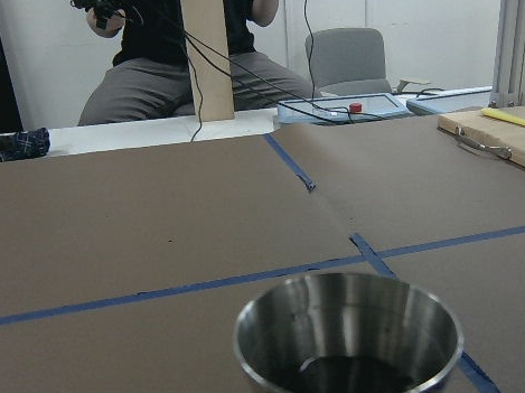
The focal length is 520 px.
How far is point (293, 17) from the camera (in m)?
2.530
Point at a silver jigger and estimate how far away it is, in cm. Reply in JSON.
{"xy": [347, 356], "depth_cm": 13.1}
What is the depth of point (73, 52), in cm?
227.2
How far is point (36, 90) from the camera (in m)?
2.280
